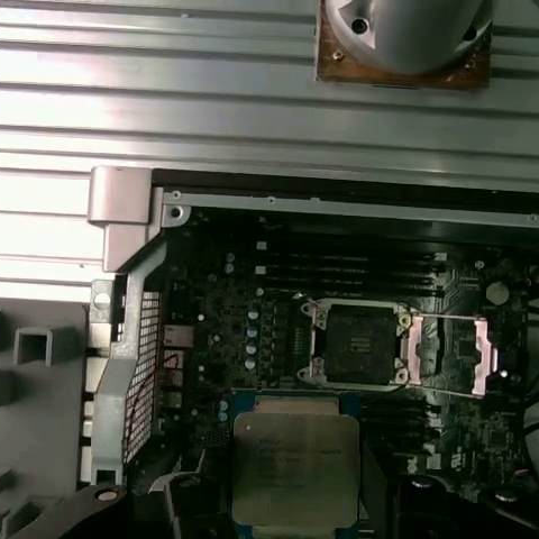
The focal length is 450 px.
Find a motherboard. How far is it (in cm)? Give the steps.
Pixel: (411, 328)
Opposite edges: (164, 334), (521, 375)
Size in the image = sqrt((521 - 164)^2 + (375 - 334)^2) = 359 px
True size ≈ 30.1 cm
Distance = focal length * true size / size in the image = 450 * 30.1 / 359 = 37.7 cm
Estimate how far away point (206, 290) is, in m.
0.381
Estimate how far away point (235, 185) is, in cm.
23.3
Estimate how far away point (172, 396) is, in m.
0.361
